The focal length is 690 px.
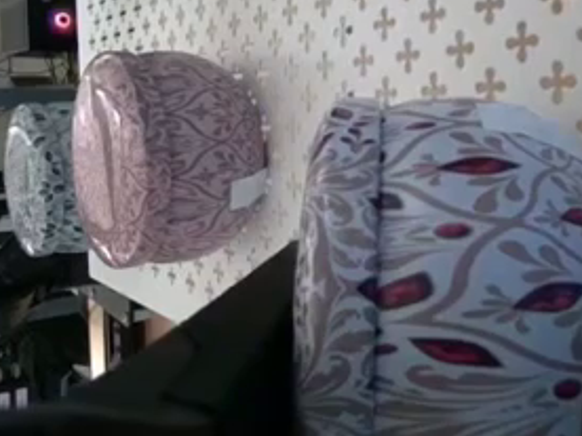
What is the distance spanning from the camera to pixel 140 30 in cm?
27.6

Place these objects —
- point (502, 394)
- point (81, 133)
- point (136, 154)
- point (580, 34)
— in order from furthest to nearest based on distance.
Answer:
point (81, 133) → point (136, 154) → point (580, 34) → point (502, 394)

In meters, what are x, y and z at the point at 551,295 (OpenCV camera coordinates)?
(0.028, 0.009, 0.072)

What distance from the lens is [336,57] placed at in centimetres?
16.8

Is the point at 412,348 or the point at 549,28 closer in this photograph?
the point at 412,348

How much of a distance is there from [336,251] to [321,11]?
11.1 cm

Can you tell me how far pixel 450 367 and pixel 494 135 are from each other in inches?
1.17

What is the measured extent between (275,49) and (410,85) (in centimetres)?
5.8

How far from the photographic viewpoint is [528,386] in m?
0.07

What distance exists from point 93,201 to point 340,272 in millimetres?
143

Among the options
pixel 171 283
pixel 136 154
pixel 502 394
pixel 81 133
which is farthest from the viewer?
pixel 171 283

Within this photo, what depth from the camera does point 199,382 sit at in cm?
6.6

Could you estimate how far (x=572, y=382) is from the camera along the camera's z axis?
0.07 metres

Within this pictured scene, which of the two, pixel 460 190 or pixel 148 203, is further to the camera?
pixel 148 203

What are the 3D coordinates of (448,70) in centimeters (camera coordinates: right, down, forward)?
(3.2, -3.0, 13.6)

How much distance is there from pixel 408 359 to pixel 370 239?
0.044ft

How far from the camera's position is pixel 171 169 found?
17.9 centimetres

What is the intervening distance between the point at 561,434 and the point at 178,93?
5.40 inches

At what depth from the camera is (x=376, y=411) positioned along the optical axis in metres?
0.07

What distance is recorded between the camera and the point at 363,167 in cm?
8.0

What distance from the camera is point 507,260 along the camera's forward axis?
73 mm

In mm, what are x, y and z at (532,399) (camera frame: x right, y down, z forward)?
(25, 19, 71)
